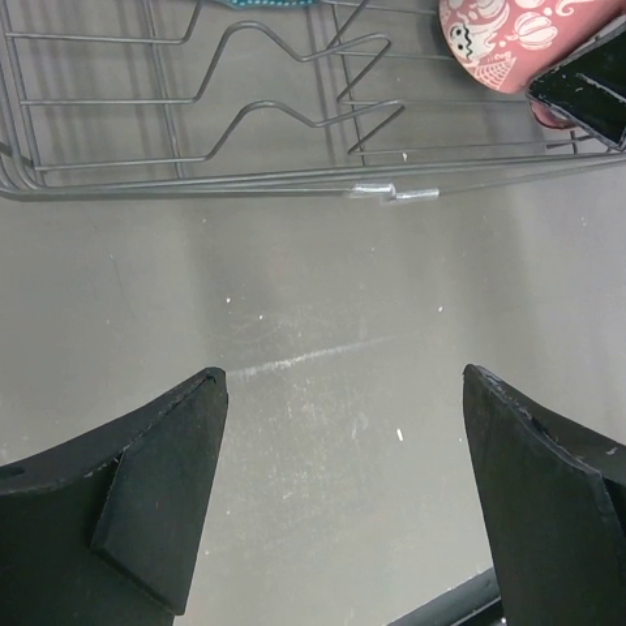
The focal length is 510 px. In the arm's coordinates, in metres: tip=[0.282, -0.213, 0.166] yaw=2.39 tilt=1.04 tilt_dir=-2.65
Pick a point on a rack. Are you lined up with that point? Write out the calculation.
Rack: pixel (178, 187)
Spot straight below the gripper: (216, 369)
Gap right in the picture ≈ -0.024 m
Gap up in the picture ≈ 0.098 m
Picture right, in the arm's axes = (cos(yaw), sin(yaw)) = (cos(2.39), sin(2.39)) = (-0.731, 0.683)
Picture up, in the arm's axes = (-sin(yaw), cos(yaw)) = (-0.683, -0.731)
Move = gap right · picture right + gap up · picture up = -0.024 · (-0.731, 0.683) + 0.098 · (-0.683, -0.731) = (-0.049, -0.088) m
New position = tip + move = (0.282, -0.213) + (-0.049, -0.088) = (0.233, -0.301) m
Distance to move = √((-0.049)² + (-0.088)²) = 0.101 m
Lined up (within 0.02 m)? 0.101 ≥ 0.02, so no
